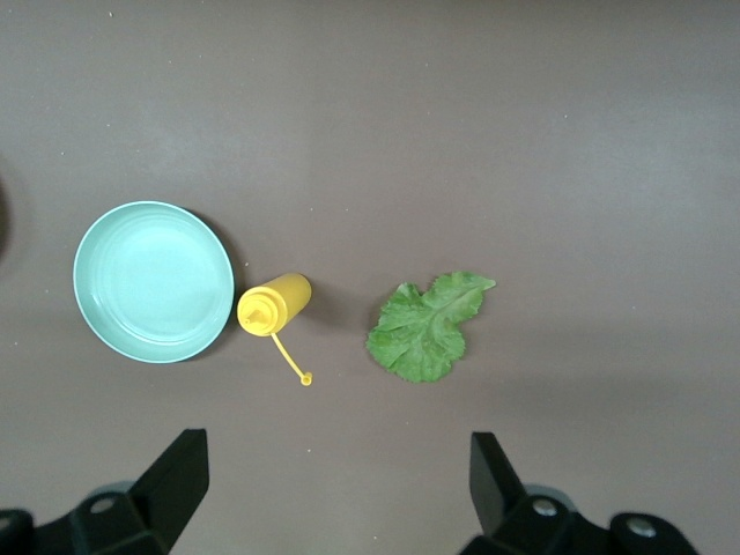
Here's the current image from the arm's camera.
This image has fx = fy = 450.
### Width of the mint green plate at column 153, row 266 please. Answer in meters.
Width-wise, the mint green plate at column 153, row 266 comes in at 0.198 meters.

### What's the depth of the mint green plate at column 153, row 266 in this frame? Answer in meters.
From the viewpoint of this photo, the mint green plate at column 153, row 266 is 0.554 meters away.

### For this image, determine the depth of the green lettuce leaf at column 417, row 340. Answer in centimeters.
The green lettuce leaf at column 417, row 340 is at a depth of 54.8 centimeters.

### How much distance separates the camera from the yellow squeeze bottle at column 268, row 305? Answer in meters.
In this image, the depth of the yellow squeeze bottle at column 268, row 305 is roughly 0.406 meters.

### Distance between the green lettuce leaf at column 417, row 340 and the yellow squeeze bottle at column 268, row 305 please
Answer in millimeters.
As the crow flies, the green lettuce leaf at column 417, row 340 to the yellow squeeze bottle at column 268, row 305 is 213 millimeters.

